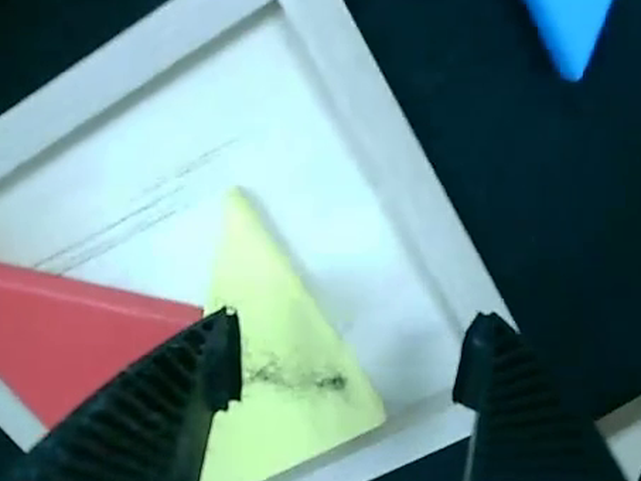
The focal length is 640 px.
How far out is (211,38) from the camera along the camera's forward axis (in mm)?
132

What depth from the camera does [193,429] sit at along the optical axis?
0.338 ft

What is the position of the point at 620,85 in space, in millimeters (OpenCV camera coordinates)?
(65, -34, 145)

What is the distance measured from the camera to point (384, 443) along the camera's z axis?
0.178 meters

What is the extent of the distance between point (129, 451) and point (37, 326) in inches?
2.92

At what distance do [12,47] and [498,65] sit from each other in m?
0.103

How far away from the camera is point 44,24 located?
0.129m

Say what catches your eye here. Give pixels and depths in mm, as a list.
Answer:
- yellow triangle (282, 365): 164 mm
- red triangle (33, 324): 152 mm
- tray (367, 105): 140 mm

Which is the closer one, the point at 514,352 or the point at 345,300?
the point at 514,352

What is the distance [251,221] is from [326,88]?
3.5 centimetres

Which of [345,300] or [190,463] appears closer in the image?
[190,463]

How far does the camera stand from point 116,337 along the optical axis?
15.5 centimetres

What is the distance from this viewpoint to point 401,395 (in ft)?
0.563

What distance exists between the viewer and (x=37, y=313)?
150 mm

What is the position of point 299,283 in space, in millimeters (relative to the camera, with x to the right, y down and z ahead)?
(-5, 11, 156)

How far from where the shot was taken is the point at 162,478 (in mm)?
87

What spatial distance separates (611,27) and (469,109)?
0.033 meters

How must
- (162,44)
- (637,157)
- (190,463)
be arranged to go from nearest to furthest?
(190,463) < (162,44) < (637,157)
